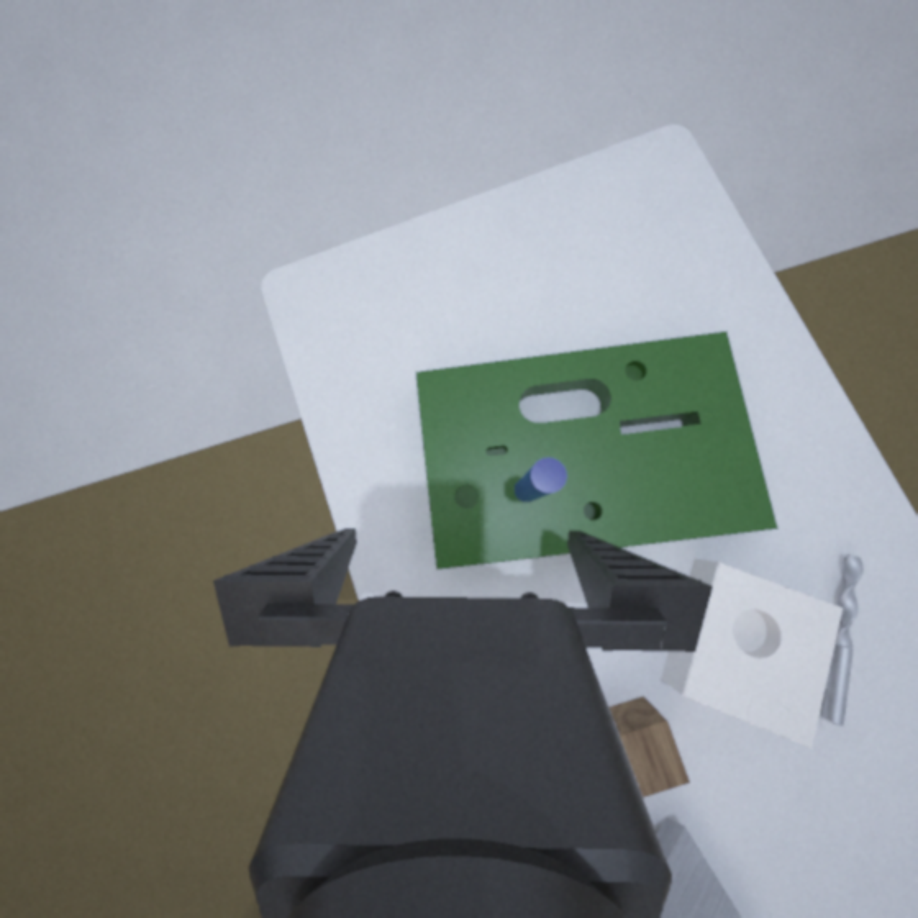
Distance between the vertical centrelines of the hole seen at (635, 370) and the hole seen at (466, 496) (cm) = 10.6 centimetres
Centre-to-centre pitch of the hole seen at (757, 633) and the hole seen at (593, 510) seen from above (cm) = 8.6 centimetres
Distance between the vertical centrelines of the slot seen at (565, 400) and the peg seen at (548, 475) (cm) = 4.9 centimetres
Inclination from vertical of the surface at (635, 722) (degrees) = 1 degree
